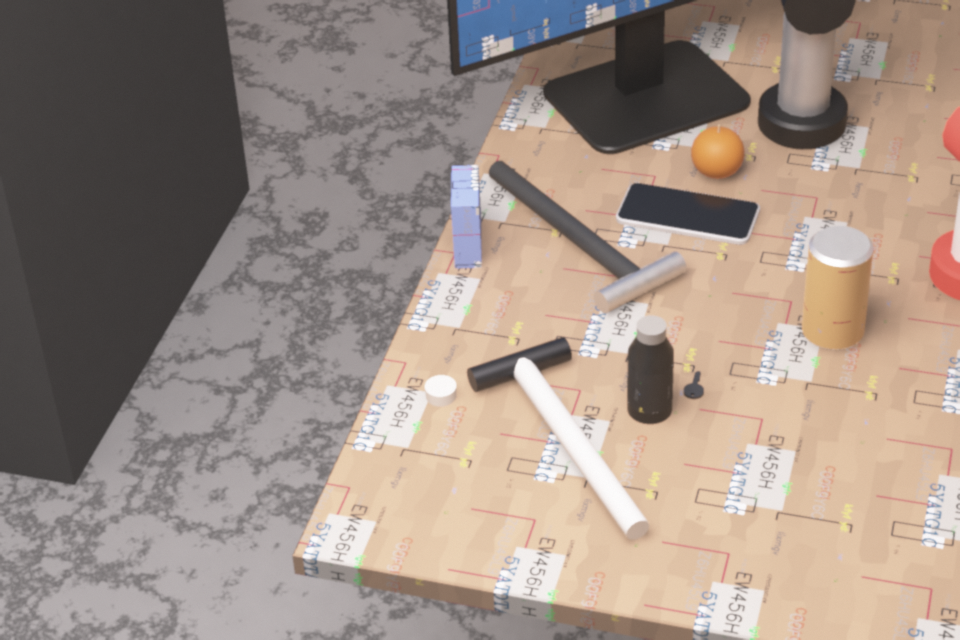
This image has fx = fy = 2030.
Q1. is the camera less than 5 feet away from the spot at (584, 85)
Answer yes or no.
A1. No.

Q2. Which of these two is further from the camera: the can located at (837, 287), the monitor located at (611, 91)?
A2. Checking the can located at (837, 287) against the monitor located at (611, 91), the farther from the camera turns out to be the monitor.

Q3. nearer the camera? the spot at (641, 356) or the spot at (769, 103)
A3. For the spot at (641, 356) versus the spot at (769, 103), closer to the camera is the spot at (641, 356).

Q4. Judge whether the hammer located at (561, 423) lies more than 16 feet away from the camera. Answer yes or no.
A4. No.

Q5. Camera-to-spot at (299, 562) range?
A5. The camera is separated from the spot at (299, 562) by 6.4 feet.

Q6. does the spot at (866, 256) sit closer to the lens than the spot at (224, 549) does
Answer yes or no.
A6. Yes.

Q7. If you stretched a string from the spot at (769, 103) straight to the hammer located at (561, 423), how long would it be?
A7. The straight-line distance between the spot at (769, 103) and the hammer located at (561, 423) is 2.0 feet.

